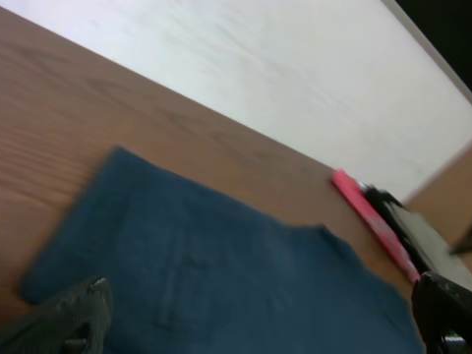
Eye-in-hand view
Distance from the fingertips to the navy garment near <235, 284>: 24.0 cm.
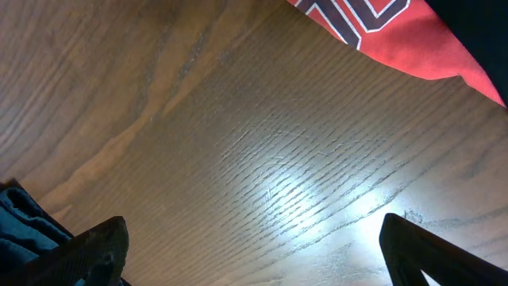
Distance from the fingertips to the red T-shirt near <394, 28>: 14.7 cm.
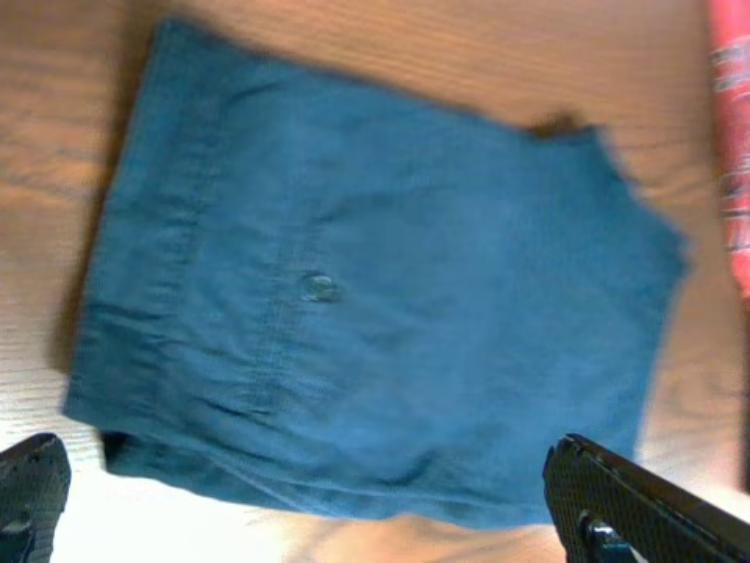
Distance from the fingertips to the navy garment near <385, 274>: 22.3 cm.
